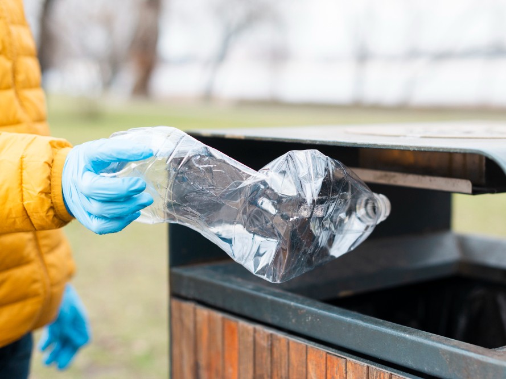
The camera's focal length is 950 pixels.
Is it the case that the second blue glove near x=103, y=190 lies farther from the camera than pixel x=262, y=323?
No
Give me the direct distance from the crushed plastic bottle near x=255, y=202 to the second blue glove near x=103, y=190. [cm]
About 17.0 cm
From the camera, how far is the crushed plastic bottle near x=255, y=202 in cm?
About 100.9 cm
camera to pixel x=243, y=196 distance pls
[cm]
About 101.2 cm
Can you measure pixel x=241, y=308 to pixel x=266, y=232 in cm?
About 13.8 cm
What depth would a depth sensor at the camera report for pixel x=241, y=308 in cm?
About 110.7 cm
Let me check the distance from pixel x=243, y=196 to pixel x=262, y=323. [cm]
About 17.3 cm
